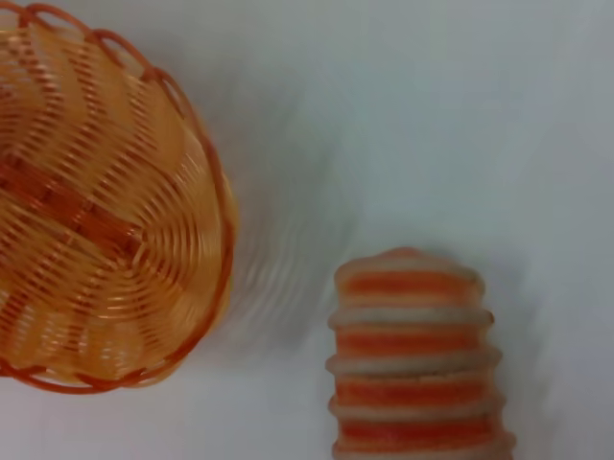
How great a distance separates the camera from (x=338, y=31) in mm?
257

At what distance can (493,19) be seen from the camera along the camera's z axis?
0.25 metres

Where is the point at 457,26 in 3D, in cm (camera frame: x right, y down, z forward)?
(6.1, -8.8, 25.0)

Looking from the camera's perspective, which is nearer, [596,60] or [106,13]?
[596,60]

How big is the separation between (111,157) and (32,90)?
4.6 centimetres

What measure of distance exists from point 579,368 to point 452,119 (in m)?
0.11

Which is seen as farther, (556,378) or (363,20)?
(363,20)

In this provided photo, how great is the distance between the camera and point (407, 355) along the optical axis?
0.638 ft

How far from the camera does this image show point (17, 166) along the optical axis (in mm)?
247

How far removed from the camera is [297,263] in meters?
0.24

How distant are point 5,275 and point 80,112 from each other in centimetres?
7.4

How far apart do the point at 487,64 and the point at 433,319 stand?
114 mm

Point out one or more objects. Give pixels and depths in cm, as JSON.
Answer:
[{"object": "basket", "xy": [87, 212], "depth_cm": 24.0}, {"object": "bread", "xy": [413, 364], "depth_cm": 19.3}]

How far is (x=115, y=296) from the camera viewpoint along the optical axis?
0.23m

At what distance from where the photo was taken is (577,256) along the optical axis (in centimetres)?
22.6

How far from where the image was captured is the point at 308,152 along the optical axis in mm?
249

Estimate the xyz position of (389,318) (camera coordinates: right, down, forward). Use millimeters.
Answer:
(26, 31, 203)
